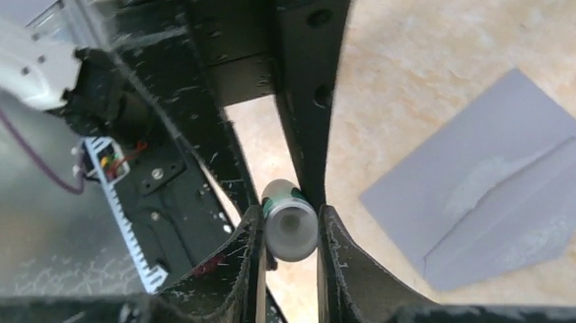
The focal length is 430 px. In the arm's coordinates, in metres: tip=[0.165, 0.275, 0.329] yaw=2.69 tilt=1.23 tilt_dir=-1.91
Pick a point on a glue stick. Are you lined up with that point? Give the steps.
Glue stick: at (290, 215)
Spot straight below the gripper: (385, 276)
Offset right in the image ≈ 0.000 m
Offset up in the image ≈ -0.001 m
Image right, in the arm's axes = (cos(yaw), sin(yaw)) = (cos(2.69), sin(2.69)) = (-0.900, 0.436)
Image up, in the arm's axes = (-sin(yaw), cos(yaw)) = (-0.436, -0.900)
Move = offset right × image right + offset up × image up = 0.000 × (-0.900, 0.436) + (-0.001) × (-0.436, -0.900) = (0.000, 0.001) m
Target = tip + move = (0.165, 0.275) + (0.000, 0.001) = (0.165, 0.276) m
Length of the move = √(0.000² + 0.001²) = 0.001 m
Lined up (within 0.02 m)? 0.001 < 0.02, so yes
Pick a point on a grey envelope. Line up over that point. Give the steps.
Grey envelope: at (479, 203)
Spot straight below the gripper: (385, 276)
Offset right in the image ≈ 0.099 m
Offset up in the image ≈ 0.070 m
Image right, in the arm's axes = (cos(yaw), sin(yaw)) = (cos(2.69), sin(2.69)) = (-0.900, 0.436)
Image up, in the arm's axes = (-sin(yaw), cos(yaw)) = (-0.436, -0.900)
Move = offset right × image right + offset up × image up = 0.099 × (-0.900, 0.436) + 0.070 × (-0.436, -0.900) = (-0.120, -0.020) m
Target = tip + move = (0.165, 0.275) + (-0.120, -0.020) = (0.045, 0.255) m
Length of the move = √((-0.120)² + (-0.020)²) = 0.122 m
Lined up before moving (within 0.02 m)? 0.122 ≥ 0.02, so no
